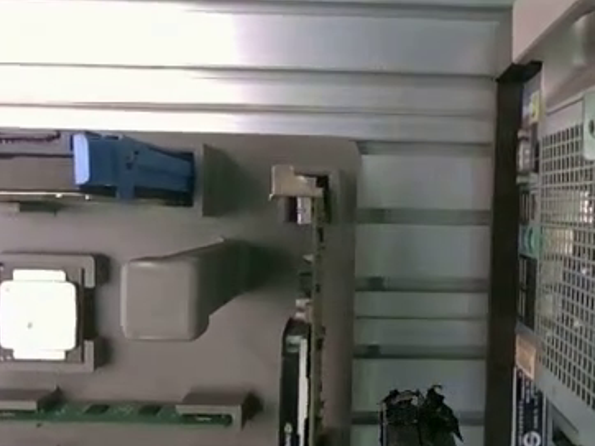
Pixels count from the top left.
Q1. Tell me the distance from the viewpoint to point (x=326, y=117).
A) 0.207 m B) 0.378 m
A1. B)

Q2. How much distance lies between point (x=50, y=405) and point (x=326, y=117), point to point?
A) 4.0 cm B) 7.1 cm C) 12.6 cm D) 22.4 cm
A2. D)

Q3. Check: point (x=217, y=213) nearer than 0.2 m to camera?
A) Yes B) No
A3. B)

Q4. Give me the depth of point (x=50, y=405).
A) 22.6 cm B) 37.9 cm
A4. B)

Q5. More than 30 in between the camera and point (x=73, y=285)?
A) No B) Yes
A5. A)

